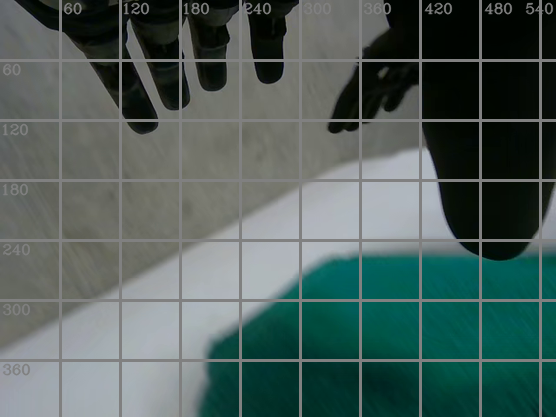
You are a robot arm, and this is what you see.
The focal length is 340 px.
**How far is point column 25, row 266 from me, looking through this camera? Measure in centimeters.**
around 51.1 cm

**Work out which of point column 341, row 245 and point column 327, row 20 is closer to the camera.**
point column 341, row 245

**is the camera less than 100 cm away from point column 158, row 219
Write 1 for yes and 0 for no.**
1

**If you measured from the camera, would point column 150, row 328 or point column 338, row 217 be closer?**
point column 150, row 328

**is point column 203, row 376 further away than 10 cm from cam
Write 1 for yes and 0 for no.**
1

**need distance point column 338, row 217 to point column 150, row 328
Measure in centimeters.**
around 28.7 cm

